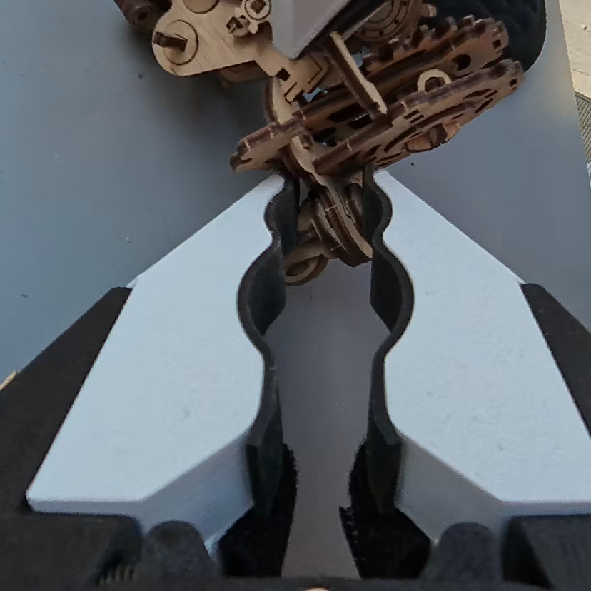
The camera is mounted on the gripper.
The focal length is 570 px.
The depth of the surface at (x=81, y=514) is 6.9 centimetres.
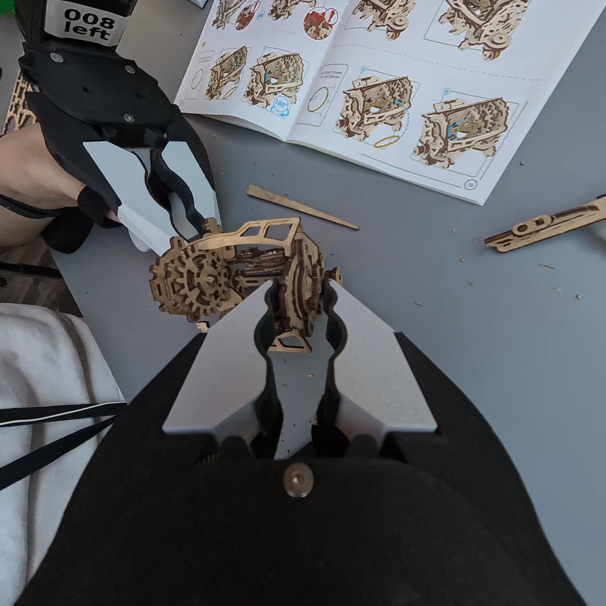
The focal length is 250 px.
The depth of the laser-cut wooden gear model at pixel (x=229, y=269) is 16.5 centimetres.
